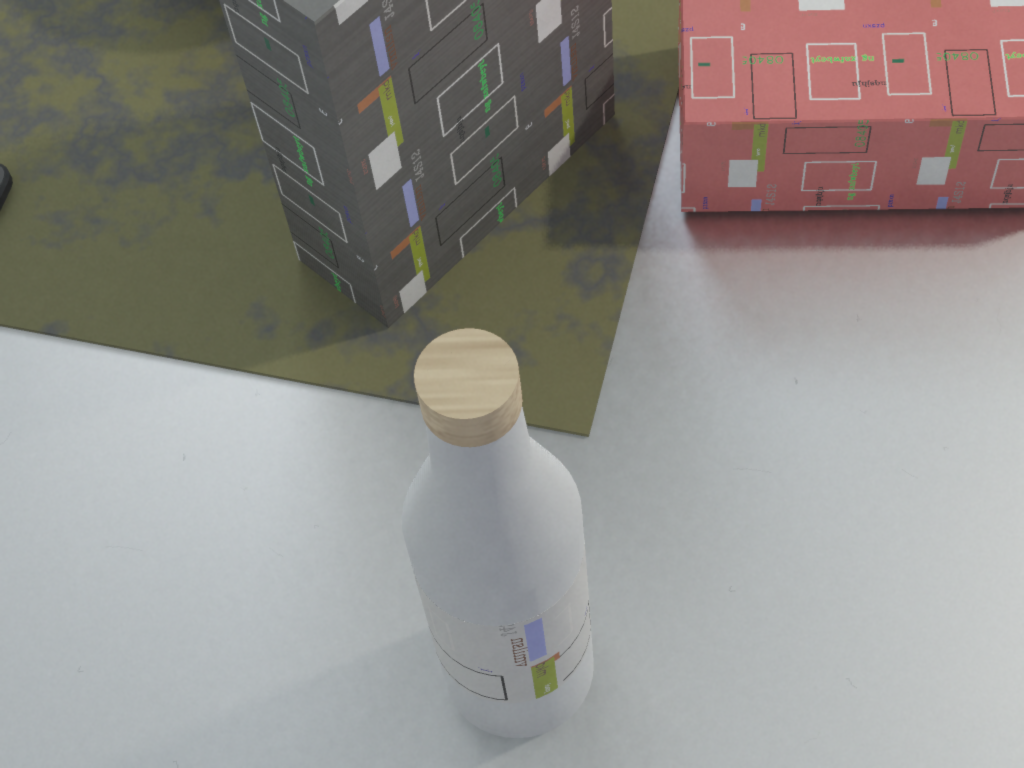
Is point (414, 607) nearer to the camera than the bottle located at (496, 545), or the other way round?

The bottle located at (496, 545)

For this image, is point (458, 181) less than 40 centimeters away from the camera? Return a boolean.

False

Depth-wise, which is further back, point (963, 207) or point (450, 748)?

Point (963, 207)

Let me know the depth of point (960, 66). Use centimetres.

Around 75.4 centimeters

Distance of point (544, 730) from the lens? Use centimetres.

Around 68.5 centimeters

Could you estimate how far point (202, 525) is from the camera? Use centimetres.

Around 74.4 centimeters

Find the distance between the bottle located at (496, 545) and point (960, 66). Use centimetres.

Around 33.7 centimeters

